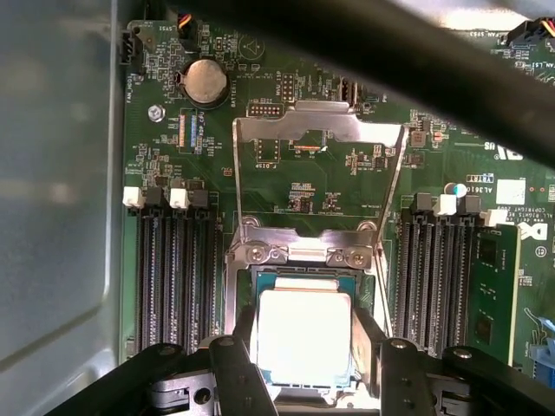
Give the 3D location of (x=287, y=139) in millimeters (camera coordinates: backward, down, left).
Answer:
(-160, -34, -4)

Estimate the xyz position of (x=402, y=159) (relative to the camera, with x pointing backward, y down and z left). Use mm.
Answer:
(-159, -25, -58)

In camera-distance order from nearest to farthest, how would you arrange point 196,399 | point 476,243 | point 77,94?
point 196,399 → point 77,94 → point 476,243

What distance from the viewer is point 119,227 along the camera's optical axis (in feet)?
0.525

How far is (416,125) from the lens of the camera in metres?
0.158

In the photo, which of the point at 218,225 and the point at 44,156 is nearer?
the point at 44,156

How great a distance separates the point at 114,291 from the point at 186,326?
0.038 m

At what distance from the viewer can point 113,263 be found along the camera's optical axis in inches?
6.27

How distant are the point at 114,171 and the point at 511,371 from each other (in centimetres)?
16.7

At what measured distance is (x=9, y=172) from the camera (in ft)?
0.329

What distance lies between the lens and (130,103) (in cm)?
16.1

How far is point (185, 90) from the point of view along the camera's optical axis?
0.157 metres

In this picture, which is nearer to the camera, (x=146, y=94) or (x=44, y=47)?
(x=44, y=47)

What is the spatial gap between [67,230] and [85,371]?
0.212 ft

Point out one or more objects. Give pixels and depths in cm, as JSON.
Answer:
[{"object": "CPU socket", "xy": [303, 253], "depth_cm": 15.7}, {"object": "green motherboard", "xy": [329, 185], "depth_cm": 16.1}]

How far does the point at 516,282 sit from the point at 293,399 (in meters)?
0.109

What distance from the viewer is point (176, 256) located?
161 millimetres

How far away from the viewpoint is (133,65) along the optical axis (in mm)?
161
